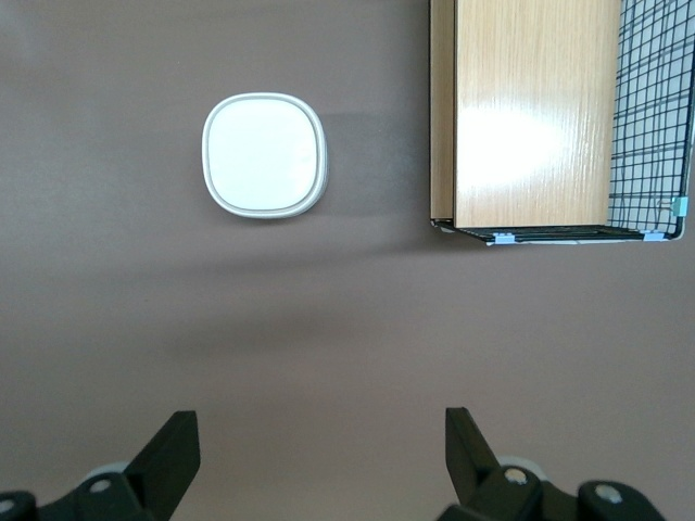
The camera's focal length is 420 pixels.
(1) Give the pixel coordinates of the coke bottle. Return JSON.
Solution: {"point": null}
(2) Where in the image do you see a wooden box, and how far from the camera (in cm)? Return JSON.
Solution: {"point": [539, 114], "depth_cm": 41}
